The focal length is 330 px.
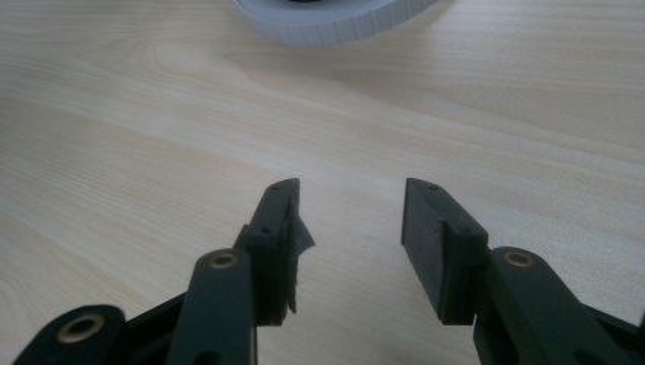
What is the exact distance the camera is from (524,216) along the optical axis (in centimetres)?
12.5

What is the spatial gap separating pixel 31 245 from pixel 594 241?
28.9 centimetres

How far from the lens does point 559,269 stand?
0.378 ft

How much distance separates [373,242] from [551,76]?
0.108 meters

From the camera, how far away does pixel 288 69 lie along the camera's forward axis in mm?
197

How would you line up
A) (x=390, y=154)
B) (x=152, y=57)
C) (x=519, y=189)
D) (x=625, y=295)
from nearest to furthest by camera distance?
1. (x=625, y=295)
2. (x=519, y=189)
3. (x=390, y=154)
4. (x=152, y=57)

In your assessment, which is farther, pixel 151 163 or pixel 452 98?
pixel 151 163

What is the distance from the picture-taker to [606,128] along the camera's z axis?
129 mm

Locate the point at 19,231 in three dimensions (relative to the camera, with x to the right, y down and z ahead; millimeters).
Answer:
(-194, 32, 211)

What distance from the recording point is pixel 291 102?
7.31 inches

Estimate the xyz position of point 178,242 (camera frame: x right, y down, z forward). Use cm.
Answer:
(-7.4, 3.1, 17.0)

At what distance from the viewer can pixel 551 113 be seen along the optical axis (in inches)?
5.45

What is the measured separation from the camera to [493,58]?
0.517 feet

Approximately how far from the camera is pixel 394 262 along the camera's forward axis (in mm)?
133

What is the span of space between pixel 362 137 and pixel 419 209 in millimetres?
76

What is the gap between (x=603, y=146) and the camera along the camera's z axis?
12.7 centimetres

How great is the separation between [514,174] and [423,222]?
0.226 feet

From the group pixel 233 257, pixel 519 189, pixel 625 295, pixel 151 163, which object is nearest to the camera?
pixel 233 257

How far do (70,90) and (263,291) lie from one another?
28.4 cm

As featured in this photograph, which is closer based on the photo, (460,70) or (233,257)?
(233,257)

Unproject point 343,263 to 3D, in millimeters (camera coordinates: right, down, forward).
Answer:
(9, 34, 139)

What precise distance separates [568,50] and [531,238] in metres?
0.090

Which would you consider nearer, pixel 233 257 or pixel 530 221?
pixel 233 257
